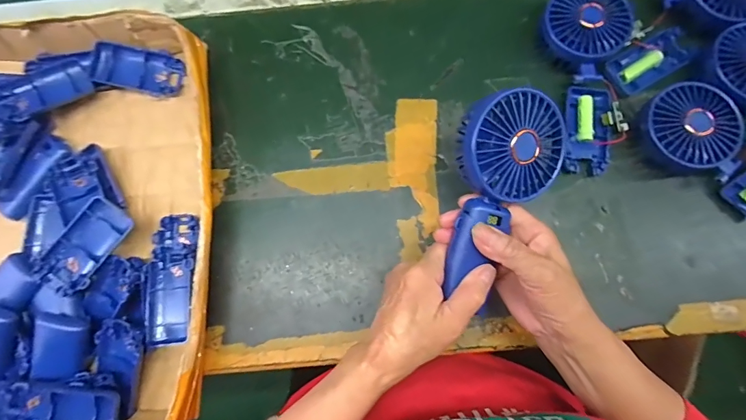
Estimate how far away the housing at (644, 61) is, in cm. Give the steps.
Endpoints: (607, 78), (683, 34)
True span ≈ 9.6 cm
Span in pixels = √((683 - 607)² + (78 - 34)²) = 88 px
Focal length ≈ 400 px
Depth = focal length × true span / span in pixels = 400 × 9.6 / 88 = 43.6 cm
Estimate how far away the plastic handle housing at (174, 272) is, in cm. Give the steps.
Endpoints: (175, 215), (161, 345)
True span ≈ 13.1 cm
Span in pixels = √((175 - 161)² + (345 - 215)²) = 131 px
Depth = focal length × true span / span in pixels = 400 × 13.1 / 131 = 40.0 cm
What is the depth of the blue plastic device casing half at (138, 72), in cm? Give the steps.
Endpoints: (92, 61), (184, 78)
True span ≈ 10.2 cm
Span in pixels = √((184 - 92)² + (78 - 61)²) = 94 px
Depth = focal length × true span / span in pixels = 400 × 10.2 / 94 = 43.4 cm
